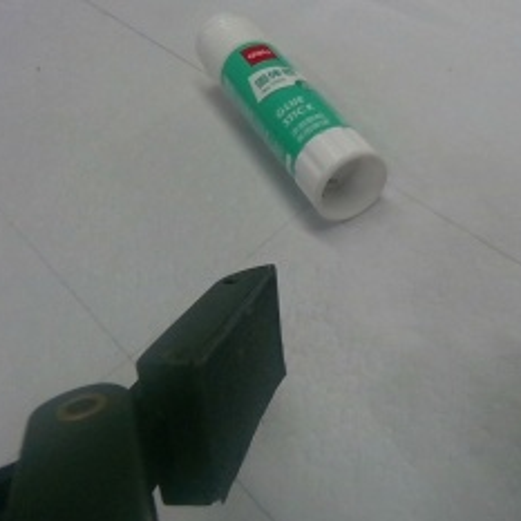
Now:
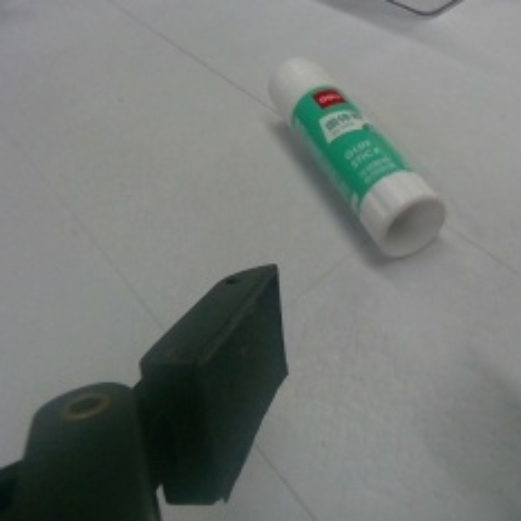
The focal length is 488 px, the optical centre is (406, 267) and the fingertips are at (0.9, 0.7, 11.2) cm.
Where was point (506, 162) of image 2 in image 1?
[452, 115]
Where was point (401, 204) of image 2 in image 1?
[335, 161]
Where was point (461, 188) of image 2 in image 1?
[406, 146]
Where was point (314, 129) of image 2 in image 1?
[244, 87]
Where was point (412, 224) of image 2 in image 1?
[352, 184]
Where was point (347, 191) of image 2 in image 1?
[281, 151]
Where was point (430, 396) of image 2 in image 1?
[375, 364]
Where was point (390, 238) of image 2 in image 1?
[329, 199]
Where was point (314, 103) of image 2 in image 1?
[242, 60]
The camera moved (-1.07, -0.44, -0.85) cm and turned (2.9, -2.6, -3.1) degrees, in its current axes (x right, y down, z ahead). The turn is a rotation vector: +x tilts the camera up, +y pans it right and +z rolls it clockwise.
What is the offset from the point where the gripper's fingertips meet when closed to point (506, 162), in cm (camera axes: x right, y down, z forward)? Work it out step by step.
In image 1: (452, 115)
Lens distortion: small
Without the rotation = (452, 115) rotated by (-2.9, 2.6, 3.1) degrees = (481, 144)
Parallax in x = 481 - 506 = -25 px
Pixels from centre = 481 - 406 = 75 px
Depth = (focal length * move right - pixels from centre * move ahead) / parallax = (488 * (-1.07) - 75 * (-0.85)) / (-25) = (-522.16 - (-63.75)) / (-25) = -458.41 / (-25) = 18.3 cm
Right of the camera = (x - centre x) * depth / focal length = (506 - 406) * 18.3 / 488 = 3.8 cm
Down from the camera = (y - centre y) * depth / focal length = (162 - 267) * 18.3 / 488 = -3.9 cm
Offset = (right, down, depth) - fingertips = (3.8, -3.9, 18.3) - (0.9, 0.7, 11.2) = (2.9, -4.6, 7.1) cm
Between the fingers? no
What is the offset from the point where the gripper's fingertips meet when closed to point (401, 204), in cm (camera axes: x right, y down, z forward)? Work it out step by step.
In image 1: (335, 161)
Lens distortion: small
Without the rotation = (335, 161) rotated by (-2.9, 2.6, 3.1) degrees = (363, 184)
Parallax in x = 363 - 401 = -38 px
Pixels from centre = 363 - 406 = -43 px
Depth = (focal length * move right - pixels from centre * move ahead) / parallax = (488 * (-1.07) - (-43) * (-0.85)) / (-38) = (-522.16 - 36.55) / (-38) = -558.71 / (-38) = 14.7 cm
Right of the camera = (x - centre x) * depth / focal length = (401 - 406) * 14.7 / 488 = -0.2 cm
Down from the camera = (y - centre y) * depth / focal length = (204 - 267) * 14.7 / 488 = -1.9 cm
Offset = (right, down, depth) - fingertips = (-0.2, -1.9, 14.7) - (0.9, 0.7, 11.2) = (-1.1, -2.6, 3.5) cm
Between the fingers? no
